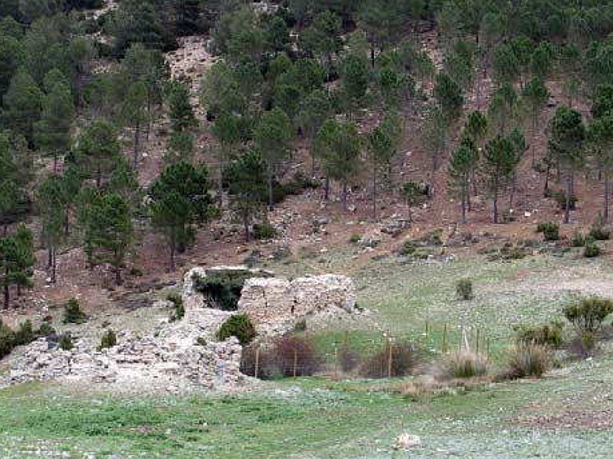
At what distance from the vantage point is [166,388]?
2714cm

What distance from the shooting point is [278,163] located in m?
76.1

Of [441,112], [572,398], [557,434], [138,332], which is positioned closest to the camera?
[557,434]

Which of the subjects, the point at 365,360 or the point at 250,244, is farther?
the point at 250,244

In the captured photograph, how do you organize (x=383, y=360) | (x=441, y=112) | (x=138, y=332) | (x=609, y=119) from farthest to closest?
(x=441, y=112)
(x=609, y=119)
(x=138, y=332)
(x=383, y=360)

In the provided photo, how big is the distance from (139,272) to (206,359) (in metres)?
39.3

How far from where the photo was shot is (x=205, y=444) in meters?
21.4

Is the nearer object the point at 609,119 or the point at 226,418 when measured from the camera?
the point at 226,418

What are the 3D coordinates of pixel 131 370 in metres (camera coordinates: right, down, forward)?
(-4.90, 3.96, 28.35)

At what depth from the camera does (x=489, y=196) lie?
6837 cm

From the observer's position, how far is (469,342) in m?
36.7

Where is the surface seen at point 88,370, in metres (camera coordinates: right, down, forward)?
(-6.19, 4.02, 28.82)

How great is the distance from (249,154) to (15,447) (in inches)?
2110

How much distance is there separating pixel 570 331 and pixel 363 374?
8670mm

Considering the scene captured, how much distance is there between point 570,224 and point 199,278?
26938 millimetres

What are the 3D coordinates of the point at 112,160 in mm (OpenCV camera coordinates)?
(-14681, -5213, 77084)

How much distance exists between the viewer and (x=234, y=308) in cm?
4577

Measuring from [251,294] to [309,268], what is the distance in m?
19.5

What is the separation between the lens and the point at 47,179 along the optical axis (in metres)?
74.7

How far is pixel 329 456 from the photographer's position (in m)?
19.4

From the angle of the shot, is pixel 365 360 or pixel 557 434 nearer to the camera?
pixel 557 434

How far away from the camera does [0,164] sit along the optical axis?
241 feet

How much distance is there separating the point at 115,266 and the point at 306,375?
35.1 meters
